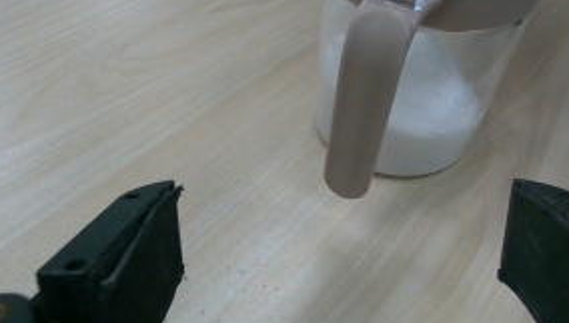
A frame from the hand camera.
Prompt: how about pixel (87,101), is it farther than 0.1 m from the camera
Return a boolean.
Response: true

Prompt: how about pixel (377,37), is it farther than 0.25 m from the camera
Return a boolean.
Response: false

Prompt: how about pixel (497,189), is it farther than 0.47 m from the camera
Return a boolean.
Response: false

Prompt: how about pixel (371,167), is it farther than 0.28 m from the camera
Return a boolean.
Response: false

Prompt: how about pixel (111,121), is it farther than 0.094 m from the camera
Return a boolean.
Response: true

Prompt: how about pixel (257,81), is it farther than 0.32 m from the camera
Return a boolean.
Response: false

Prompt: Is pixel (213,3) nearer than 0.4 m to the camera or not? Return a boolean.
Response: true

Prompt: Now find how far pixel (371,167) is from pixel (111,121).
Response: 0.135 m

